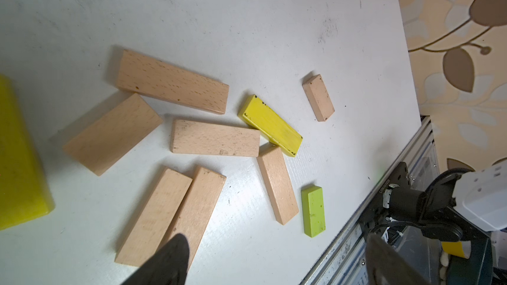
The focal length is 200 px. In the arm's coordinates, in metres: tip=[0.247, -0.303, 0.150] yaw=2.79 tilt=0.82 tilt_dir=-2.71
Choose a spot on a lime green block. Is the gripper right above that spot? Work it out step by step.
Lime green block: at (312, 194)
Spot straight below the gripper: (202, 197)
Gap right in the image ≈ 0.147 m
Gap up in the image ≈ -0.017 m
Image right, in the arm's axes = (cos(yaw), sin(yaw)) = (cos(2.79), sin(2.79)) = (-0.939, 0.344)
Image up, in the arm's axes = (-sin(yaw), cos(yaw)) = (-0.344, -0.939)
Move = gap right * image right + gap up * image up = 0.147 * (-0.939, 0.344) + (-0.017) * (-0.344, -0.939) = (-0.132, 0.067) m
Target = tip + move = (0.247, -0.303) + (-0.132, 0.067) = (0.115, -0.236) m
Distance to move = sqrt((-0.132)^2 + 0.067^2) = 0.148 m
Lined up (within 0.02 m)? 0.148 >= 0.02, so no
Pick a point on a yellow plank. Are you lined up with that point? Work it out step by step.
Yellow plank: at (257, 114)
Spot straight below the gripper: (202, 197)
Gap right in the image ≈ 0.057 m
Gap up in the image ≈ 0.078 m
Image right, in the arm's axes = (cos(yaw), sin(yaw)) = (cos(2.79), sin(2.79)) = (-0.939, 0.344)
Image up, in the arm's axes = (-sin(yaw), cos(yaw)) = (-0.344, -0.939)
Move = gap right * image right + gap up * image up = 0.057 * (-0.939, 0.344) + 0.078 * (-0.344, -0.939) = (-0.080, -0.054) m
Target = tip + move = (0.247, -0.303) + (-0.080, -0.054) = (0.167, -0.357) m
Distance to move = sqrt((-0.080)^2 + (-0.054)^2) = 0.097 m
Lined up (within 0.02 m)? 0.097 >= 0.02, so no
